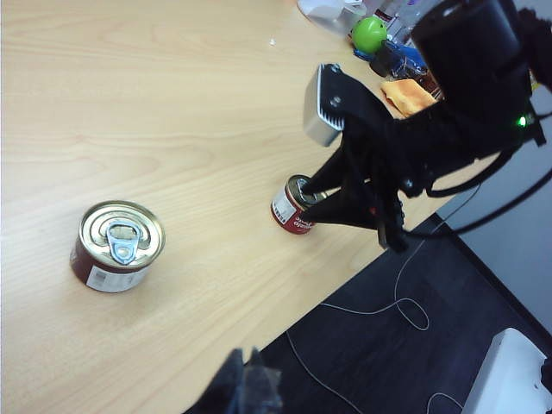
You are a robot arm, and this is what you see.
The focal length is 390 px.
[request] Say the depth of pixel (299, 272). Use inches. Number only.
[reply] 15.2
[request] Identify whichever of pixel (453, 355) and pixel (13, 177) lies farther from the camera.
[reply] pixel (453, 355)
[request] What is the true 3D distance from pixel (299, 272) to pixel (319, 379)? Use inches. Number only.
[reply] 37.0
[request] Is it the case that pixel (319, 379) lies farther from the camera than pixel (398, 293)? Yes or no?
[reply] no
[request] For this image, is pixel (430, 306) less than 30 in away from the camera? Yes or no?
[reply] no
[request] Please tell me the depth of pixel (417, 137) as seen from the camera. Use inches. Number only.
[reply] 12.1
